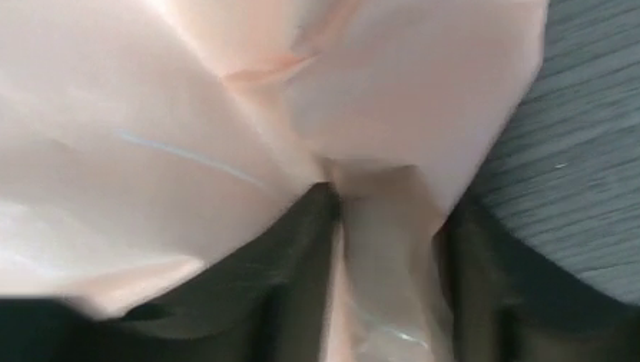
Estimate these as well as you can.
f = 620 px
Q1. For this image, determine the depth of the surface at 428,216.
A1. Approx. 14.0 centimetres.

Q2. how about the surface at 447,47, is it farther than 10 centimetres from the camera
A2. Yes.

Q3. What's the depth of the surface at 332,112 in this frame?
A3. Approx. 14.5 centimetres.

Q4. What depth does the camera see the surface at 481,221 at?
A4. Approx. 11.4 centimetres.

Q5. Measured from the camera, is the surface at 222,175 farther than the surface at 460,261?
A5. Yes.

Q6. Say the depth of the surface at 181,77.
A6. Approx. 16.4 centimetres.

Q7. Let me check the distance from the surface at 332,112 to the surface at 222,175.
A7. Approx. 3.9 centimetres.

